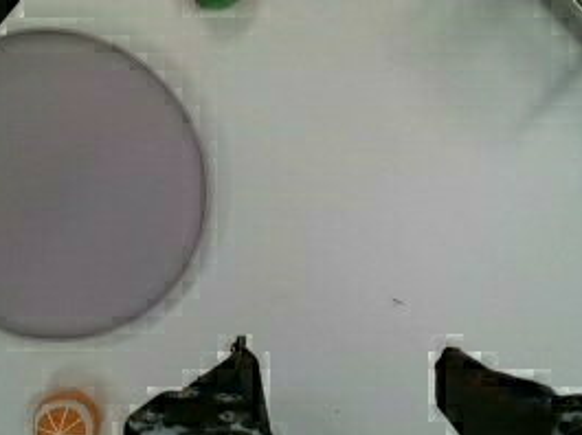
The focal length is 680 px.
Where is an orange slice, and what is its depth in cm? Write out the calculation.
Position in the image: (66, 420)
Opposite edges: (36, 433), (95, 408)
Size in the image = √((95 − 36)² + (433 − 408)²) = 64 px
Physical size ≈ 4.4 cm
Distance = focal length × physical size / size in the image = 680 × 4.4 / 64 = 46.8 cm
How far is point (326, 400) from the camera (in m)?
0.48
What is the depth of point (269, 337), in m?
0.48
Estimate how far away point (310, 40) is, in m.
0.49
